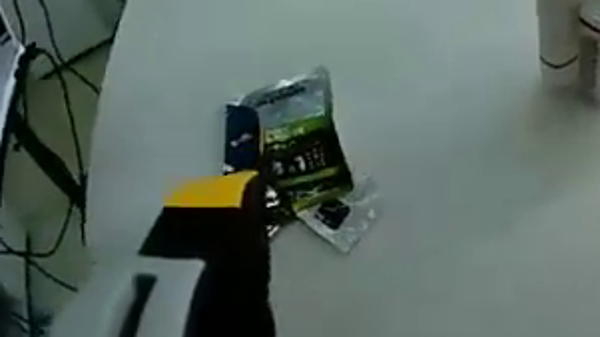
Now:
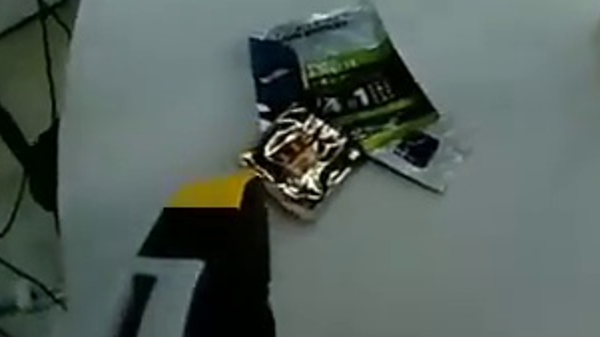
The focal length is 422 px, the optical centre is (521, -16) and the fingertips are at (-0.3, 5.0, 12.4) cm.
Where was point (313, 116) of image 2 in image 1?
[262, 178]
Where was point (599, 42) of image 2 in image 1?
[532, 107]
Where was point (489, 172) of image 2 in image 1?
[396, 235]
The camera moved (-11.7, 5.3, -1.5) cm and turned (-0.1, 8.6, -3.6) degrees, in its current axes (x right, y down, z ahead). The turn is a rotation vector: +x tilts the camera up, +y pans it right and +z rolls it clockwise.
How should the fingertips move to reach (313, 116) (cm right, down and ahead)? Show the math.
In image 1: (262, 178)
Lens distortion: too large to triangulate
Depth by eye ≈ 24.4 cm
Right of the camera ≈ -13.7 cm
Down from the camera ≈ 8.7 cm
Offset = (right, down, depth) − fingertips = (-13.7, 8.7, 24.4) − (-0.3, 5.0, 12.4) = (-13.4, 3.7, 12.0) cm
Between the fingers? no
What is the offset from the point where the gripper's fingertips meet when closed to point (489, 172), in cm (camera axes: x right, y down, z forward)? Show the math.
In image 1: (396, 235)
Lens distortion: too large to triangulate
Depth by eye ≈ 23.2 cm
Right of the camera ≈ -1.9 cm
Down from the camera ≈ 11.1 cm
Offset = (right, down, depth) − fingertips = (-1.9, 11.1, 23.2) − (-0.3, 5.0, 12.4) = (-1.6, 6.1, 10.8) cm
Between the fingers? no
